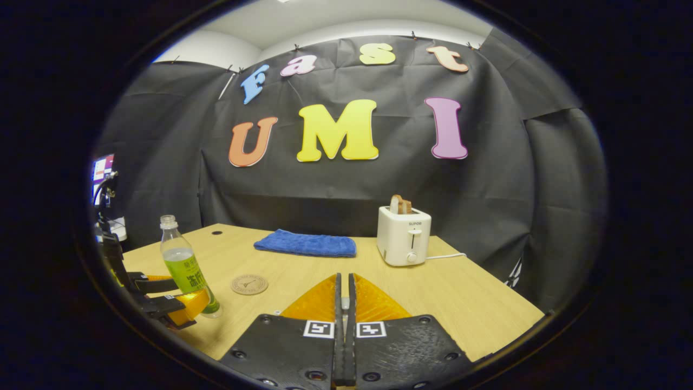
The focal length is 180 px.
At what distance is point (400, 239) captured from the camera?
1.440 feet

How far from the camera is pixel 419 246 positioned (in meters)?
0.435

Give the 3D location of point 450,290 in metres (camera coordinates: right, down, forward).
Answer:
(0.234, 0.234, 0.291)

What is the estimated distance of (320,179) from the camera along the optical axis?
71.1 cm

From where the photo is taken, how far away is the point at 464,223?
0.609 m

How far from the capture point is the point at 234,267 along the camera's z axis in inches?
14.57

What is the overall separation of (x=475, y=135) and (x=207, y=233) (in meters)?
1.269

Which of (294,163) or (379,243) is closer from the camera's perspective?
(379,243)

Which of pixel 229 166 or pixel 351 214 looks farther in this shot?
pixel 229 166

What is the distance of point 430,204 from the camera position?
25.44 inches

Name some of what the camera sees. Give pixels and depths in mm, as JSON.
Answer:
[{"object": "toaster", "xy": [404, 236], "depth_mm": 436}]

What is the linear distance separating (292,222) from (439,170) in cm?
66.6

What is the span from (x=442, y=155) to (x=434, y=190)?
16.2 cm

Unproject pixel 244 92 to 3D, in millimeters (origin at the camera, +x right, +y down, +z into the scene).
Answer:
(-693, -815, 788)

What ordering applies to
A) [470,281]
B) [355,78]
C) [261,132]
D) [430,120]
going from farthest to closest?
[261,132] > [355,78] > [430,120] > [470,281]

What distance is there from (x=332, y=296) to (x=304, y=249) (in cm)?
45.6

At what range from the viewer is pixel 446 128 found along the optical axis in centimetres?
54.9

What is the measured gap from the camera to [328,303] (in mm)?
94
